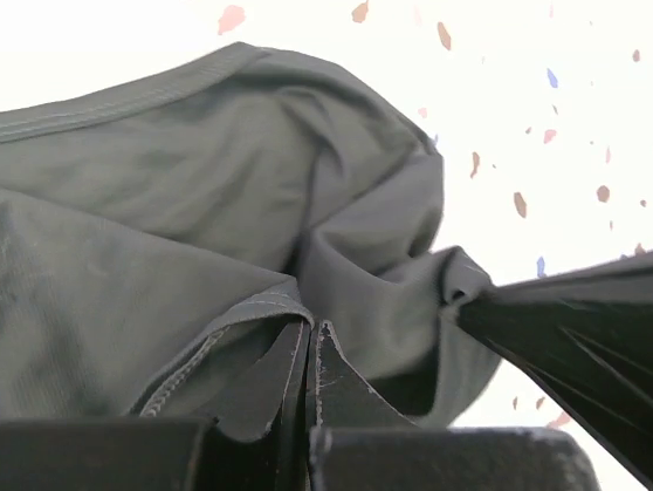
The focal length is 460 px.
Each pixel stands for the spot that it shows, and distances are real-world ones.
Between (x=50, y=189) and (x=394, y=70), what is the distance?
185mm

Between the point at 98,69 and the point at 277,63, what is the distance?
2.99 inches

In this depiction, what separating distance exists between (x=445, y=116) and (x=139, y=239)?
0.622ft

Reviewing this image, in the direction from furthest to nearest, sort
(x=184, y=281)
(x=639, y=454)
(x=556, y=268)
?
(x=556, y=268)
(x=184, y=281)
(x=639, y=454)

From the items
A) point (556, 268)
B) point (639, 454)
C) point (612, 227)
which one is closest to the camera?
point (639, 454)

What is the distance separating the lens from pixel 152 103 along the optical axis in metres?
0.195

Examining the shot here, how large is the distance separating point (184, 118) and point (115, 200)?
0.046m

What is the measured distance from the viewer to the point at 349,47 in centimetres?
24.6

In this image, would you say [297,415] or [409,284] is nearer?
[297,415]

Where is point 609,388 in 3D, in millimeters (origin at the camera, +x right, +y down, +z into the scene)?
(86, 43, 134)

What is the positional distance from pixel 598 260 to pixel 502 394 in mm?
139

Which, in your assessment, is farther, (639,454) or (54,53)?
(54,53)

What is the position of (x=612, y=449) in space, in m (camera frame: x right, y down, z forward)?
(0.085, 0.061, 0.132)

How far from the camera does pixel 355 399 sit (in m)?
0.082

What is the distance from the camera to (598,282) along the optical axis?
13.4cm

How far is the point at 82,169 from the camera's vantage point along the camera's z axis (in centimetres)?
18.2

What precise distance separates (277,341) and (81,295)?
99 mm

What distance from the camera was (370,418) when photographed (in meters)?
0.073

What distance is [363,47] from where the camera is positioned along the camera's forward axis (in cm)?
25.0

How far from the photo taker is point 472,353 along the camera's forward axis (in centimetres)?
16.9

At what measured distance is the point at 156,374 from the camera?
178 millimetres

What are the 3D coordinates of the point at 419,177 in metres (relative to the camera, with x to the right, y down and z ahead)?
(0.044, -0.032, 0.216)

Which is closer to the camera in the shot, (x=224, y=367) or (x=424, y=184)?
(x=224, y=367)
